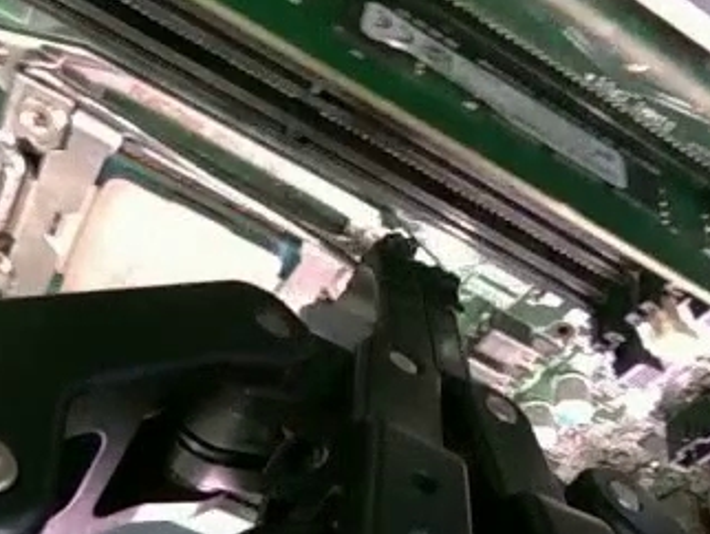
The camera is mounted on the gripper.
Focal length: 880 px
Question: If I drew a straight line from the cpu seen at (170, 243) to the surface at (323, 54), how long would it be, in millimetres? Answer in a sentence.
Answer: A string stretched from the cpu seen at (170, 243) to the surface at (323, 54) would measure 71 millimetres.

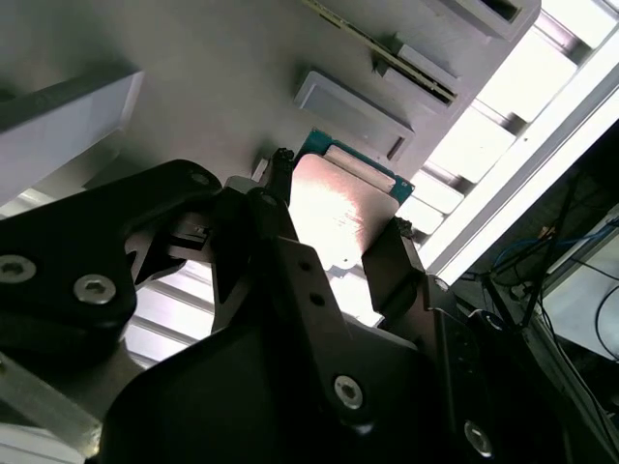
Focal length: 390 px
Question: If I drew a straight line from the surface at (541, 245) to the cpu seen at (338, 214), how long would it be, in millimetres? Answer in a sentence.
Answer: A string stretched from the surface at (541, 245) to the cpu seen at (338, 214) would measure 1140 millimetres.

